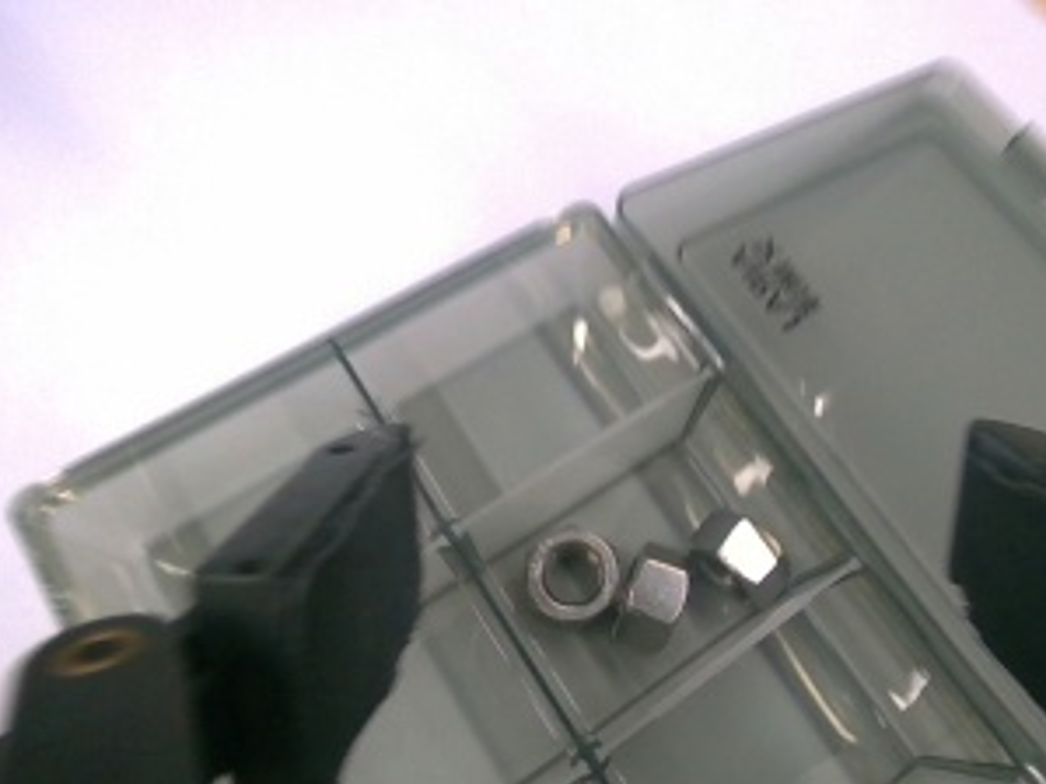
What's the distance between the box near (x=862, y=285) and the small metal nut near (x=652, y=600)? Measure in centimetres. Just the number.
10.5

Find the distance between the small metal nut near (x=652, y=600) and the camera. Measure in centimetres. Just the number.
17.4

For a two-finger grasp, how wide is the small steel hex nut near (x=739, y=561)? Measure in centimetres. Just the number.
1.6

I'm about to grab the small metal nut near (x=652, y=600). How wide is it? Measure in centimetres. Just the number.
1.4

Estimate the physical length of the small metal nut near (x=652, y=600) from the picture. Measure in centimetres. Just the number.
2.3

